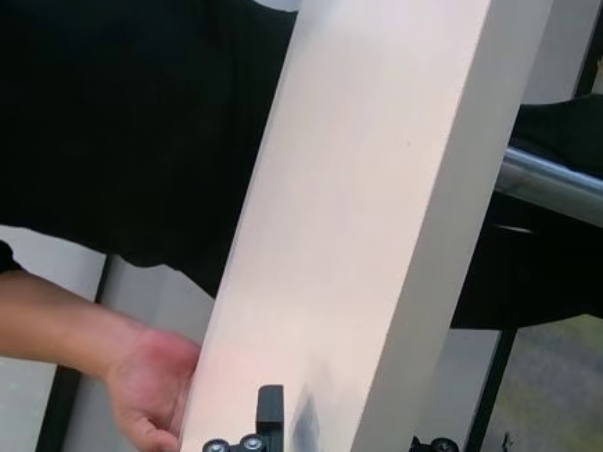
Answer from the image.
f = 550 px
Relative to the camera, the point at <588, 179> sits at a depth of 35.1 cm.
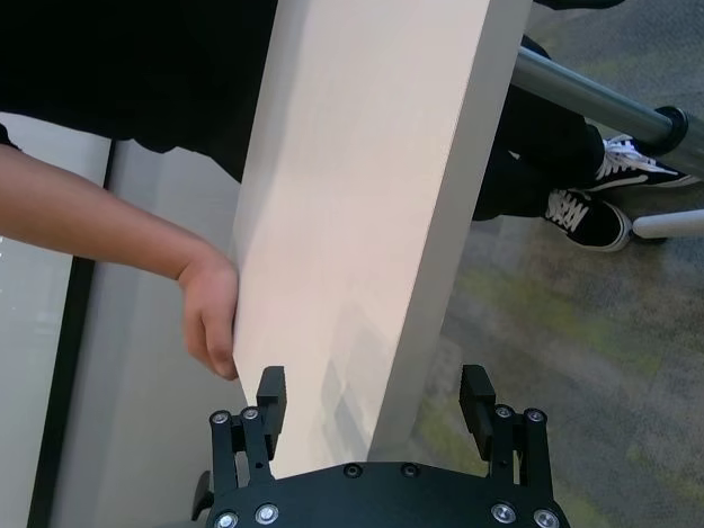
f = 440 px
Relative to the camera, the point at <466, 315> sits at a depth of 128.5 cm.
